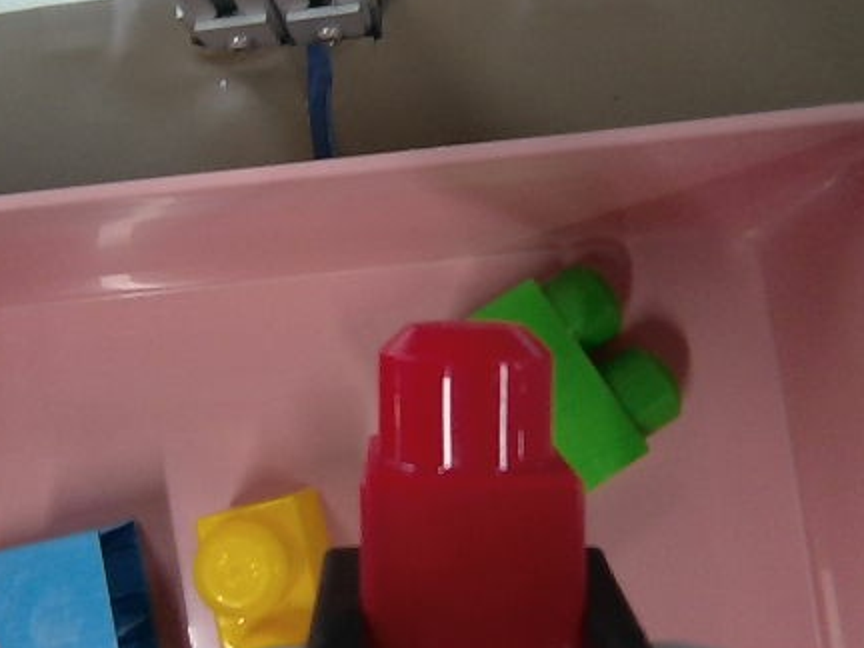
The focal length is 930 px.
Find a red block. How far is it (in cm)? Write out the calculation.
Pixel: (473, 555)
Opposite edges: (363, 534), (583, 534)
Size in pixels = 583 - 363 = 220 px
True size: about 3.2 cm
Distance from the camera = focal length * true size / size in pixels = 930 * 3.2 / 220 = 13.5 cm
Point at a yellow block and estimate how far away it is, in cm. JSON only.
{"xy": [259, 561], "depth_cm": 25.9}
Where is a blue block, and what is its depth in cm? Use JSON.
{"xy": [63, 605], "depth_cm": 28.0}
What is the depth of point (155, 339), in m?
0.325
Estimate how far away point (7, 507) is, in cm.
31.9
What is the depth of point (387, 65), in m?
0.337
